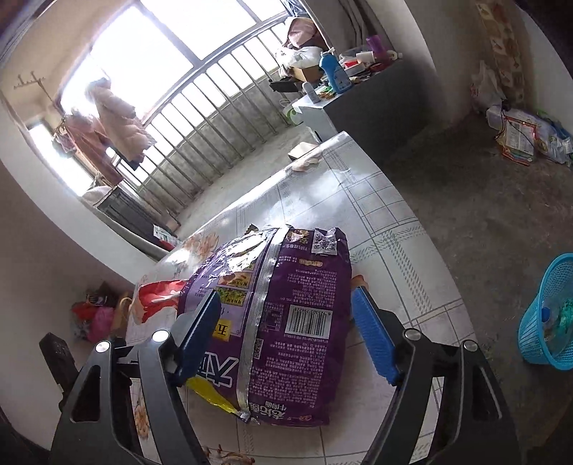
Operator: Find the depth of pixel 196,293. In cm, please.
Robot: 20.3 centimetres
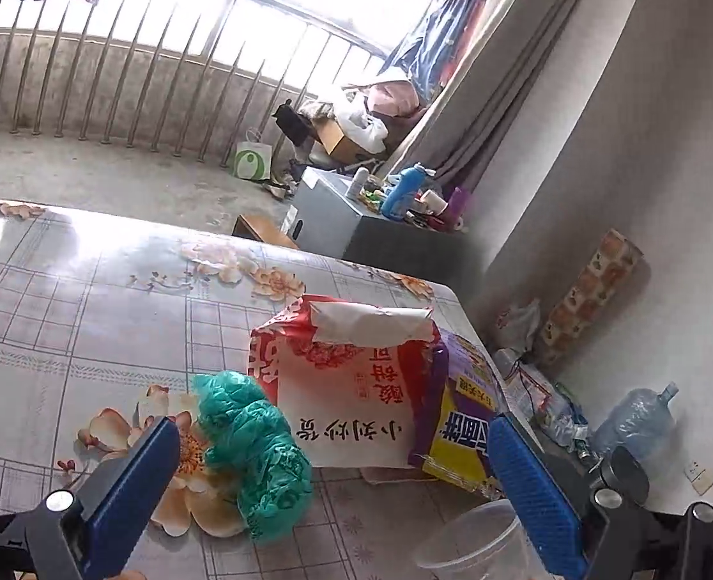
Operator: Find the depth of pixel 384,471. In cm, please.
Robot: 29.3 centimetres
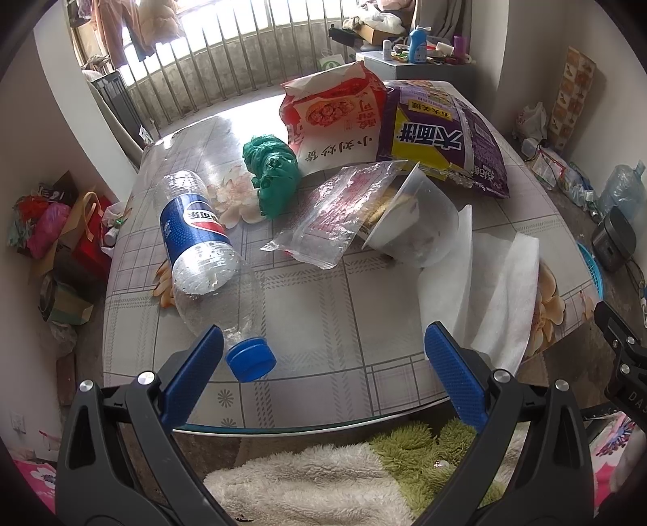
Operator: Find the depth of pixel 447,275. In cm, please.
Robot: 18.2 centimetres
